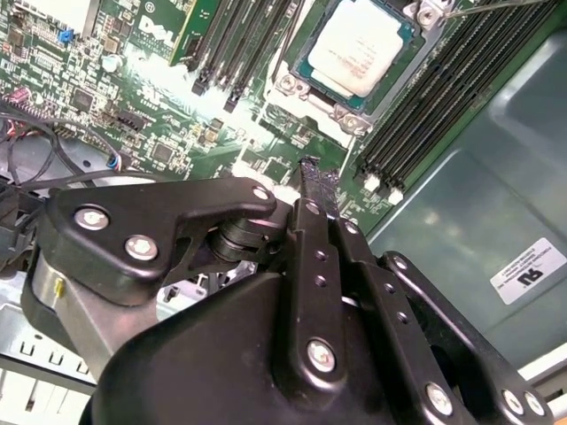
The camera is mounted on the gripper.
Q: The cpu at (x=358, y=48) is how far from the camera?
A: 19.7 centimeters or so.
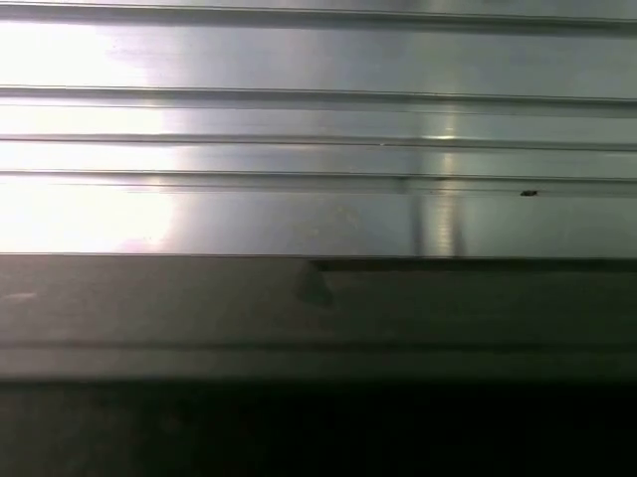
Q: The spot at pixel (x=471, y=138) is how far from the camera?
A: 19.9 centimeters or so.
